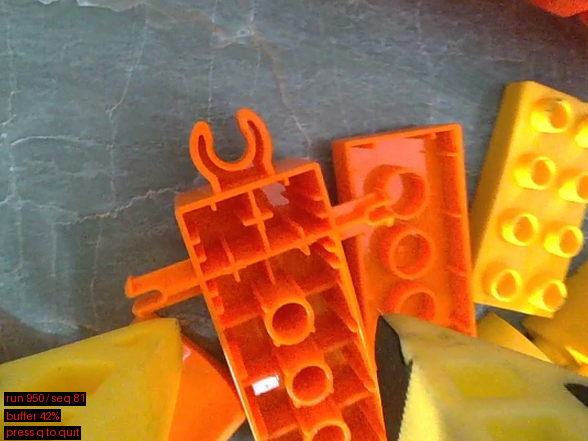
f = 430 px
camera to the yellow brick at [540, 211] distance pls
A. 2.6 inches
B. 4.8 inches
B

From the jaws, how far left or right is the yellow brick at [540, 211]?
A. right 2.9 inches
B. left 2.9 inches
A

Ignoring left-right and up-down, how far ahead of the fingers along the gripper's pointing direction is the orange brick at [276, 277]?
0.3 inches

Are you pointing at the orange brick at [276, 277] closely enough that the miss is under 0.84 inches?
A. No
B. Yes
B

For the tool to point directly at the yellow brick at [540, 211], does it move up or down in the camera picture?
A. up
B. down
A

